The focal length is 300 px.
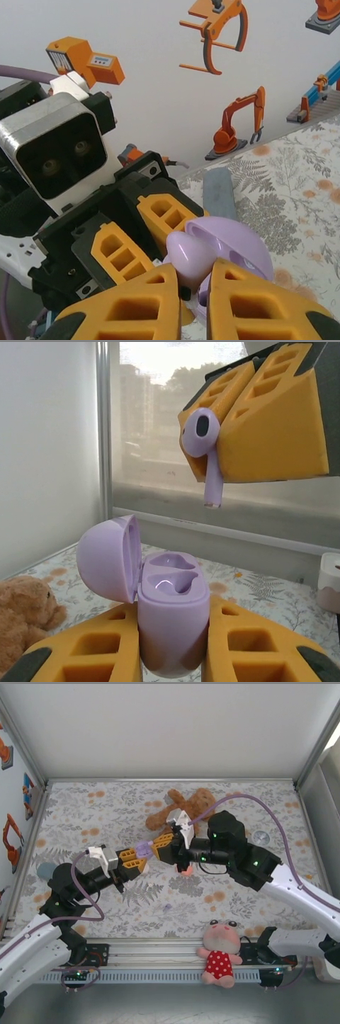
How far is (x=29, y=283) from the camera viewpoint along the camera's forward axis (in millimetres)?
404

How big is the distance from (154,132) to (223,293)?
658 millimetres

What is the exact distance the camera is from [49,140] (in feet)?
0.453

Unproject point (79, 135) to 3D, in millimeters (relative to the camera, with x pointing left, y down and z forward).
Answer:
(44, -17, 148)

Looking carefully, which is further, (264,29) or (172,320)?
(264,29)

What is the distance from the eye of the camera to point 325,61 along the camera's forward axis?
717 mm

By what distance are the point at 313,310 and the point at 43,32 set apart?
619 millimetres

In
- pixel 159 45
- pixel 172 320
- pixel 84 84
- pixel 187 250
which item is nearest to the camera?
pixel 172 320

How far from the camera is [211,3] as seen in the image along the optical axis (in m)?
0.586

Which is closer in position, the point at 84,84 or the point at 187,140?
the point at 84,84

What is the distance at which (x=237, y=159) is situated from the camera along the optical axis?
2.295 feet

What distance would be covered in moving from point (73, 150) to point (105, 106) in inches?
1.25

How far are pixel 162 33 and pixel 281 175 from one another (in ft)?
1.251

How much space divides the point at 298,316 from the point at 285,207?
1.731 feet

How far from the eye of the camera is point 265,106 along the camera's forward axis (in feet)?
2.459

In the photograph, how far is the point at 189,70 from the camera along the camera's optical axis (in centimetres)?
65.2

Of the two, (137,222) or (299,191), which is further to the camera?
(299,191)

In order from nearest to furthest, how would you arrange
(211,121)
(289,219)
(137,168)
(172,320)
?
(172,320) < (137,168) < (289,219) < (211,121)

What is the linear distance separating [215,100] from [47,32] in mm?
375

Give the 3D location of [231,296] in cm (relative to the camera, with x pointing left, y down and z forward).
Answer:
(-1.5, 3.0, 7.0)

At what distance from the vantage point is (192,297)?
0.090 m

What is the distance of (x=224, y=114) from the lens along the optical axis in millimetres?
735

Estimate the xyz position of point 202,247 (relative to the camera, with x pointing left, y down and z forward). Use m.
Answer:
(-0.009, 0.023, 0.087)
